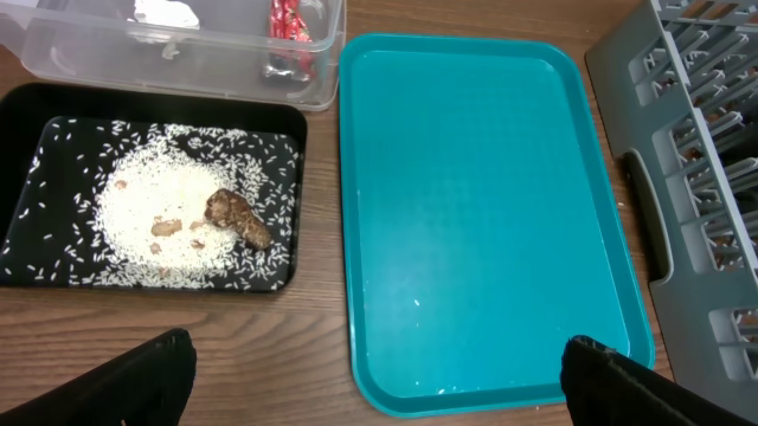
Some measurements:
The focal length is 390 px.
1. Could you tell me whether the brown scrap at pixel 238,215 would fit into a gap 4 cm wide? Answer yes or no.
yes
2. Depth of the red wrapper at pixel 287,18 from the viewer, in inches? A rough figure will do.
Close to 17 in.
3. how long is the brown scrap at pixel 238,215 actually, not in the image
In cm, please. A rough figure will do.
I make the brown scrap at pixel 238,215 about 7 cm.
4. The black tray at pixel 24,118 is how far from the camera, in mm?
I'd estimate 352 mm.
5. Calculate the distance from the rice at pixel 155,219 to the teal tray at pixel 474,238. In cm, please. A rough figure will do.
I get 31 cm.
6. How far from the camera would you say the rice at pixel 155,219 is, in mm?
About 357 mm.
